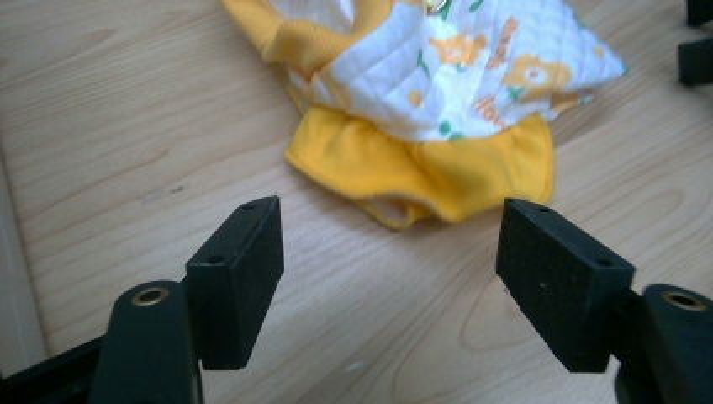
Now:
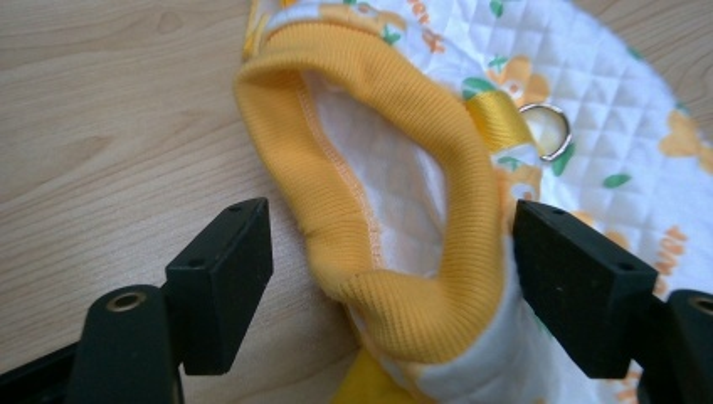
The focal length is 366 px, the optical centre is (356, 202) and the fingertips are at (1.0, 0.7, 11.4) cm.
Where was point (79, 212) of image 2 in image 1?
[99, 69]
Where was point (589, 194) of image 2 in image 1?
[462, 21]
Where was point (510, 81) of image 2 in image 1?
out of view
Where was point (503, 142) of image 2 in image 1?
out of view
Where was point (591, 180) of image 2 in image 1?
[463, 11]
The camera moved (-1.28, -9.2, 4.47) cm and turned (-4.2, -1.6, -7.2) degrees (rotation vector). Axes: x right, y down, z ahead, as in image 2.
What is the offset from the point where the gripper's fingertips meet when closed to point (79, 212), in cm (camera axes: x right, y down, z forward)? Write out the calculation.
Match in image 1: (99, 69)
Lens distortion: small
With the camera's turn undone = (99, 69) rotated by (4.2, 1.6, 7.2) degrees = (126, 9)
Shift in y = 9 - 212 = -203 px
Pixels from centre = 9 - 202 = -193 px
Depth = (focal length · move down - pixels from centre · move ahead) / shift = (366 · (-9.2) - (-193) · 4.47) / (-203) = (-3367.2 - (-862.71)) / (-203) = -2504.49 / (-203) = 12.3 cm
Right of the camera = (x - centre x) · depth / focal length = (79 - 356) · 12.3 / 366 = -9.3 cm
Down from the camera = (y - centre y) · depth / focal length = (212 - 202) · 12.3 / 366 = 0.3 cm
Offset = (right, down, depth) - fingertips = (-9.3, 0.3, 12.3) - (1.0, 0.7, 11.4) = (-10.3, -0.4, 0.9) cm
Would closing now pinch that exact spot? no
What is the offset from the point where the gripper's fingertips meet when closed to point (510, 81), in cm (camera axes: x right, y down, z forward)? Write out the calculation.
Match in image 1: out of view, so can't triangulate
Depth ≈ 16.4 cm
Right of the camera = (x - centre x) · depth / focal length = (510 - 356) · 16.4 / 366 = 6.9 cm
Down from the camera = (y - centre y) · depth / focal length = (81 - 202) · 16.4 / 366 = -5.4 cm
Offset = (right, down, depth) - fingertips = (6.9, -5.4, 16.4) - (1.0, 0.7, 11.4) = (5.9, -6.1, 5.0) cm
Would closing now pinch that exact spot? no
